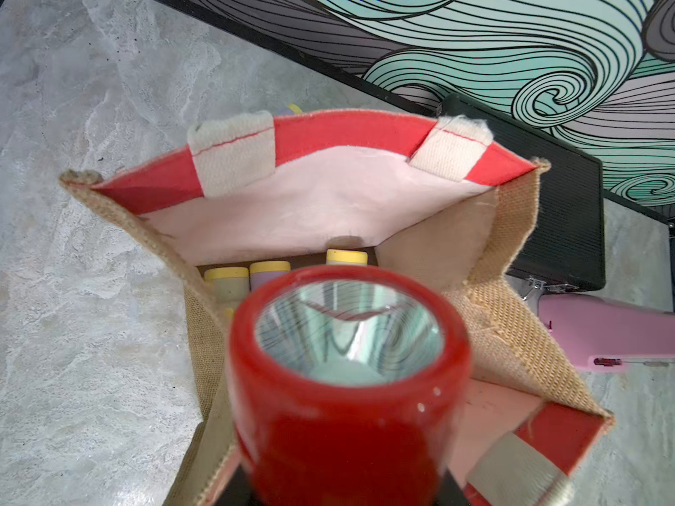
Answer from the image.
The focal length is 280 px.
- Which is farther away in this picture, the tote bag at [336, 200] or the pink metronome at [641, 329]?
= pink metronome
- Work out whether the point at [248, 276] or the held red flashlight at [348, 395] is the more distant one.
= point at [248, 276]
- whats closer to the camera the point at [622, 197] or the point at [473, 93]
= point at [473, 93]
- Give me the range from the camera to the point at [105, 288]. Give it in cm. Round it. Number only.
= 30
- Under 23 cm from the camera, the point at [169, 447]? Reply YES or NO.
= NO
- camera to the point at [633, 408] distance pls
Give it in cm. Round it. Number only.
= 48
